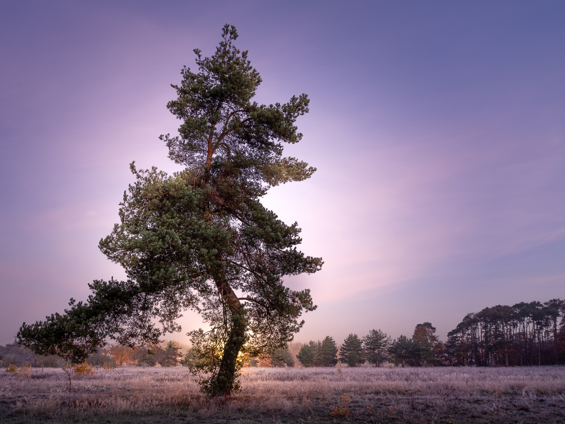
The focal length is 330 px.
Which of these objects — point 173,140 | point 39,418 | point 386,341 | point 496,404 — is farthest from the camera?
point 386,341

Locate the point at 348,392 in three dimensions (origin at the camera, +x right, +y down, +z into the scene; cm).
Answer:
(308, 854, 1581)

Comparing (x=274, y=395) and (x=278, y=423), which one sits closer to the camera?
(x=278, y=423)

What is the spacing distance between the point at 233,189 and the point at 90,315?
6968 mm

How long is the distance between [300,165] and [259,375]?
19.1 m

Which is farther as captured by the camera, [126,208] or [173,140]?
[173,140]

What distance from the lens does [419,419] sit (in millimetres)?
10387

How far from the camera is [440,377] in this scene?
75.8 feet

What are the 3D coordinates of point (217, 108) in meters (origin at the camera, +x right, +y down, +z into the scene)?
(-2.97, -4.69, 14.91)

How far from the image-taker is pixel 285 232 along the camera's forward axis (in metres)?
13.3

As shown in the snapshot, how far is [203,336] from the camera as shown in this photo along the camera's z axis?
40.5 ft

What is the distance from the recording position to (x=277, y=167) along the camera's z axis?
46.7ft

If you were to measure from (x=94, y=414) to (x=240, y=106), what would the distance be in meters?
12.9

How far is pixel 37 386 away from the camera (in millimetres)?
16468

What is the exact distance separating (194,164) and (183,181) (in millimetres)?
3539

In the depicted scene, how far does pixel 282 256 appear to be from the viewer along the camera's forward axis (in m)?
13.7

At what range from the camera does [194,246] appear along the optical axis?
36.6 ft

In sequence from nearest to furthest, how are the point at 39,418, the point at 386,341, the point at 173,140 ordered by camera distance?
1. the point at 39,418
2. the point at 173,140
3. the point at 386,341

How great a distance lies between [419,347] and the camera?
5793cm

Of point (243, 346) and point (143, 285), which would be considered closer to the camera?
point (143, 285)

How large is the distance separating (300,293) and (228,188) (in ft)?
16.9

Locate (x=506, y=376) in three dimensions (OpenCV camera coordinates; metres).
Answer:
(15.77, 11.63, 24.05)

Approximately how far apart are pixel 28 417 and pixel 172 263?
6.26 metres
